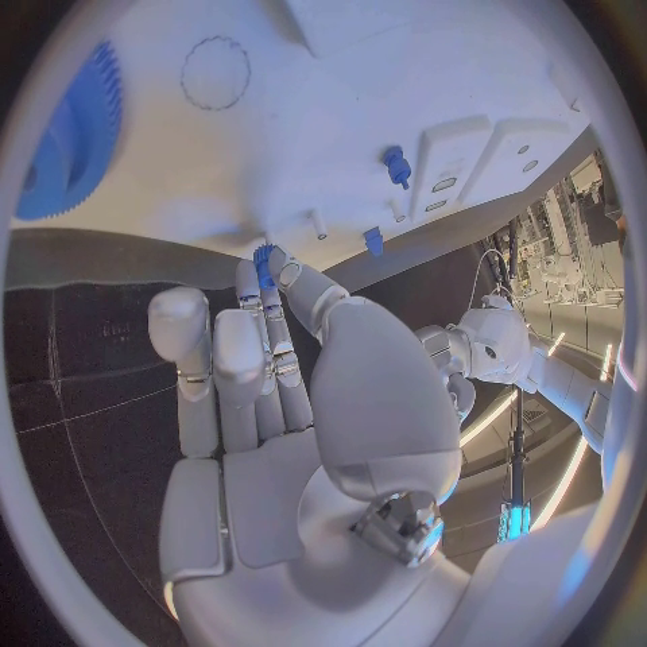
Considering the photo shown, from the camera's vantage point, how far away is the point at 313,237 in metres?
0.173

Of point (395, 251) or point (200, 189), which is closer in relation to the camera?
point (200, 189)

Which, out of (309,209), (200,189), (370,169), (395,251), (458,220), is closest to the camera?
(200,189)

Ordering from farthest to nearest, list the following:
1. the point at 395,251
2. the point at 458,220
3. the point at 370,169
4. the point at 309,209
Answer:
the point at 395,251, the point at 458,220, the point at 309,209, the point at 370,169

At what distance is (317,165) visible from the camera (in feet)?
0.293

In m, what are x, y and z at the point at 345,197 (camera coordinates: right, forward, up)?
(0.022, 0.126, 0.077)

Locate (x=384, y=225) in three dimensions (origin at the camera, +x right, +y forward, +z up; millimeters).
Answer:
(79, 193, 92)

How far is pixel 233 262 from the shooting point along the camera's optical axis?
160 mm

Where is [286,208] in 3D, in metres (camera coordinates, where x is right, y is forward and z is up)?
(-0.022, 0.118, 0.065)

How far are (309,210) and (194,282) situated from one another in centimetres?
12.9

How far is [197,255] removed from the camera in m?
0.124

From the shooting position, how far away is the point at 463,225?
25.6 cm

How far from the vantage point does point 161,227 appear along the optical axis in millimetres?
79

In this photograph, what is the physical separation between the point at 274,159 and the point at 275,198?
29mm

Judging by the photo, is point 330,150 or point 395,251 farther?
point 395,251

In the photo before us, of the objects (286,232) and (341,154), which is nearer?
(341,154)

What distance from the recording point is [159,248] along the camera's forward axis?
94mm

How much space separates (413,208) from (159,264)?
0.770 feet

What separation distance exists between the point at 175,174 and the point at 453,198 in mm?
233

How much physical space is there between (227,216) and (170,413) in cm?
60.8

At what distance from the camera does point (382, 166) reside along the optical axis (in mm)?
101

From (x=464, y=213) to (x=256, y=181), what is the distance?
296 mm

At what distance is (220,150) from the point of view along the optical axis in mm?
59
